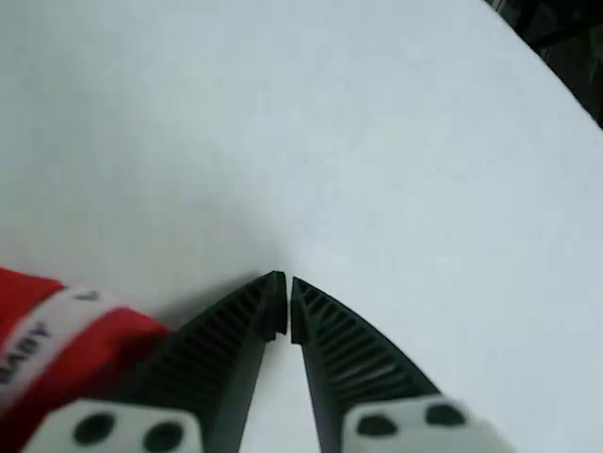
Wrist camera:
Question: Does the gap between the lens and the spot at pixel [346, 20] exceed 400 millimetres? True or false?
Answer: false

Question: What is the depth value of the spot at pixel [128, 250]?
Answer: roughly 122 millimetres

Question: Say the depth of the spot at pixel [368, 299].
Answer: roughly 152 millimetres

Question: What's the distance from my viewpoint to the spot at pixel [171, 409]?
Answer: roughly 79 millimetres

Question: Quick check: how far is the spot at pixel [171, 409] from the spot at pixel [368, 299]?
Answer: roughly 88 millimetres

